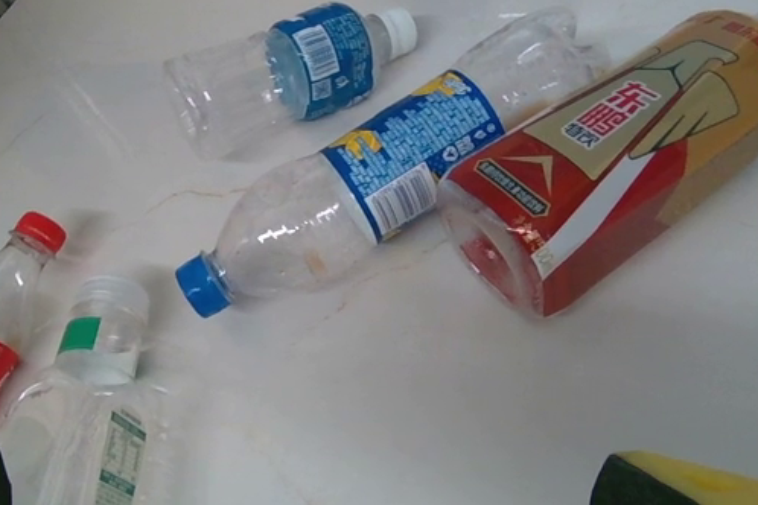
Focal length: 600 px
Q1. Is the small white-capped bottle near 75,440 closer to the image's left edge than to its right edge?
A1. yes

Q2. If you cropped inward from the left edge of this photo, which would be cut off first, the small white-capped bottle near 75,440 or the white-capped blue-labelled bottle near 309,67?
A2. the small white-capped bottle

